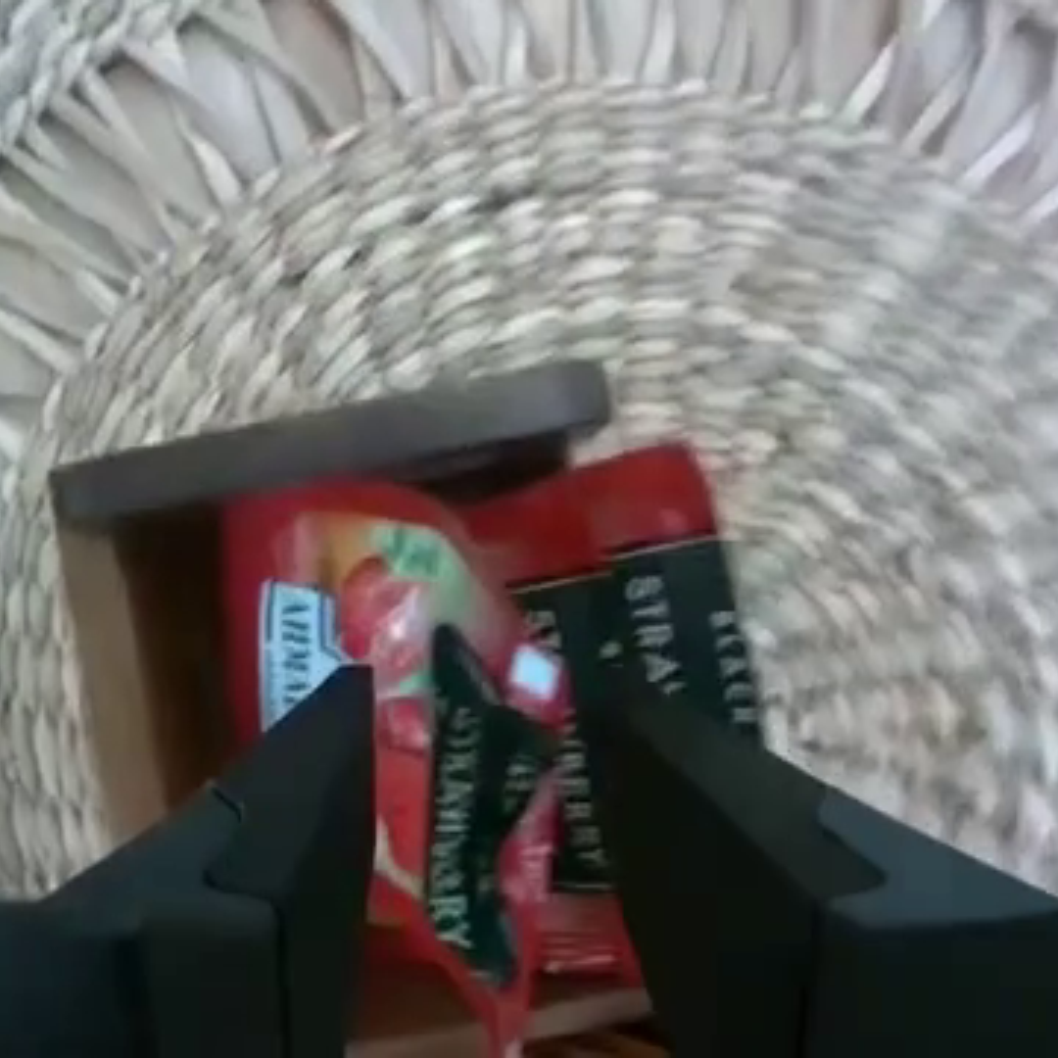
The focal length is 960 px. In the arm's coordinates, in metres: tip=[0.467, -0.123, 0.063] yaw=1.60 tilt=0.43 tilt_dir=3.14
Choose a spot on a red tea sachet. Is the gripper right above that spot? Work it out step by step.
Red tea sachet: pixel (395, 624)
Where the gripper would land: (474, 689)
Offset right in the picture: about -0.010 m
Offset up in the picture: about 0.008 m
Picture right, in the arm's axes = (cos(yaw), sin(yaw)) = (cos(1.60), sin(1.60)) = (-0.029, 1.000)
Picture up, in the arm's axes = (-sin(yaw), cos(yaw)) = (-1.000, -0.029)
Move = offset right * picture right + offset up * picture up = -0.010 * (-0.029, 1.000) + 0.008 * (-1.000, -0.029) = (-0.008, -0.010) m
Goal = tip + move = (0.467, -0.123) + (-0.008, -0.010) = (0.459, -0.133) m
Distance to move = sqrt((-0.008)^2 + (-0.010)^2) = 0.013 m
Lined up (within 0.02 m)? 0.013 < 0.02, so yes
